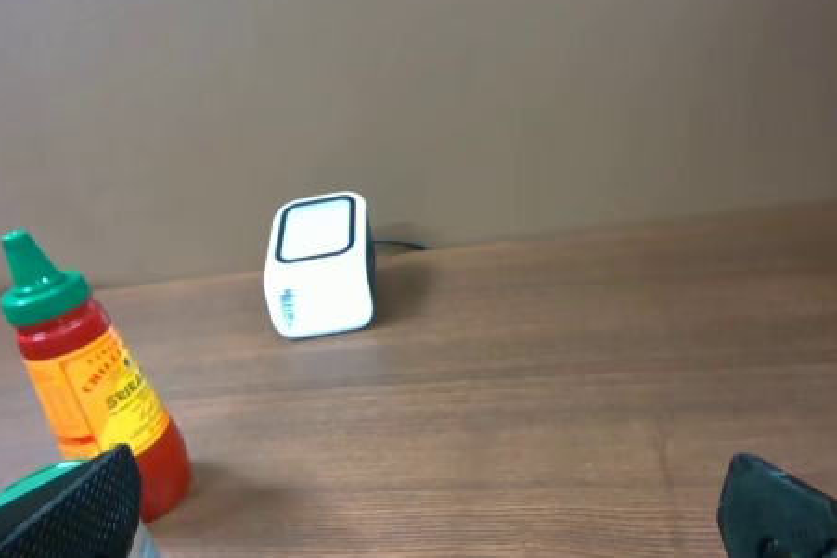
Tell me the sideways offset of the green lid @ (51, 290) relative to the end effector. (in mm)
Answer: Close to 194 mm left.
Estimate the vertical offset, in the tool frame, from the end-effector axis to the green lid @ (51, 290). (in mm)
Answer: The gripper should go 68 mm down.
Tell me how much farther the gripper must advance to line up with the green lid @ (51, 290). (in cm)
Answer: 19.7 cm in the pointing direction.
